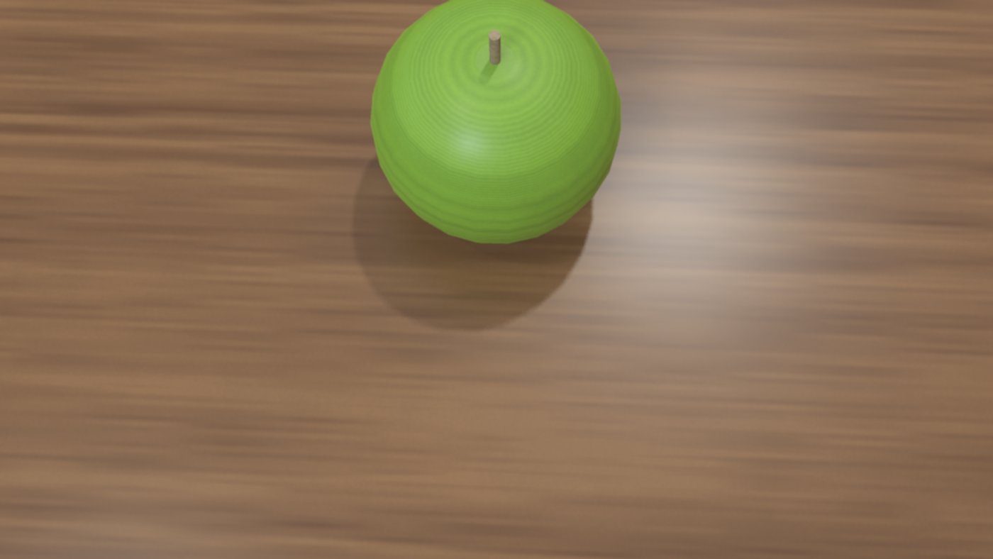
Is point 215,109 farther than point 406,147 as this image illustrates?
Yes

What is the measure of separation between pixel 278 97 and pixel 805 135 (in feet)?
0.47

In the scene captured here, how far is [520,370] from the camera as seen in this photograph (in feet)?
0.90

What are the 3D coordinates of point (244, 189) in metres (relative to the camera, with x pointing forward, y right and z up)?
(0.291, -0.067, 0.024)

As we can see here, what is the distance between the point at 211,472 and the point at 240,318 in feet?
0.13

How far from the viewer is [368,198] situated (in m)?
0.29

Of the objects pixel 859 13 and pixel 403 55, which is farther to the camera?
pixel 859 13

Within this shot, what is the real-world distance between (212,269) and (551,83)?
0.10 m

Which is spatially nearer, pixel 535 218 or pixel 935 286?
pixel 535 218

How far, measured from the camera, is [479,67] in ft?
0.78

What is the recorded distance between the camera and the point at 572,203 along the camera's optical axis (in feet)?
0.83

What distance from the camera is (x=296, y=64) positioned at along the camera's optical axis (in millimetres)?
303

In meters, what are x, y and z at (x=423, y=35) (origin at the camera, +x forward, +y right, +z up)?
(0.248, -0.017, 0.055)

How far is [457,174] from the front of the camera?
24.2 cm

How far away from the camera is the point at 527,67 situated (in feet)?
0.79

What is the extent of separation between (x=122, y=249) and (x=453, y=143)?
0.10 meters

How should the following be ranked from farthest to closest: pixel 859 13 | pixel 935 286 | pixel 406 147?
pixel 859 13 → pixel 935 286 → pixel 406 147

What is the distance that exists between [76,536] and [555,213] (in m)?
0.14

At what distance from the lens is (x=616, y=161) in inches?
11.52

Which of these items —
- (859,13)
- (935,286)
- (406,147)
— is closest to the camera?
(406,147)

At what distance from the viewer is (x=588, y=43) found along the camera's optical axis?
252mm

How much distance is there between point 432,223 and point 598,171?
4.1cm

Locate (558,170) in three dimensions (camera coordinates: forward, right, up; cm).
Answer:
(24.4, 1.4, 2.4)
